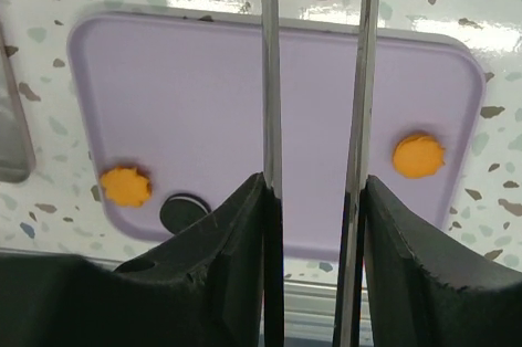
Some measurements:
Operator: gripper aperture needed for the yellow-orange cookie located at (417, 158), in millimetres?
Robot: 38 mm or so.
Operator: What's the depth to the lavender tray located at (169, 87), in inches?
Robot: Looks like 13.4 in.
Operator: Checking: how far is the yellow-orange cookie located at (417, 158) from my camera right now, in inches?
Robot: Its depth is about 13.3 in.
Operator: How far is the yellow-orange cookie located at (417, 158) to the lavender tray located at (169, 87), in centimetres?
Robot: I get 20.1 cm.
